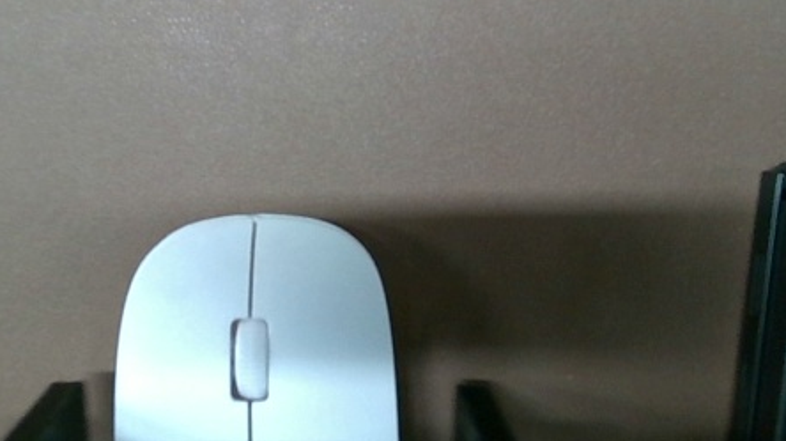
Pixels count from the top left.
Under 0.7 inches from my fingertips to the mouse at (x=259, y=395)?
No.
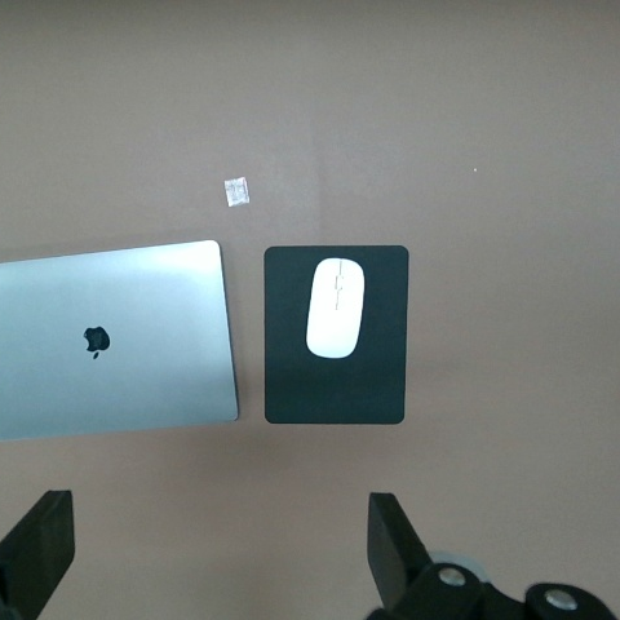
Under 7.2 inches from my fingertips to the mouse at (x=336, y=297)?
No.
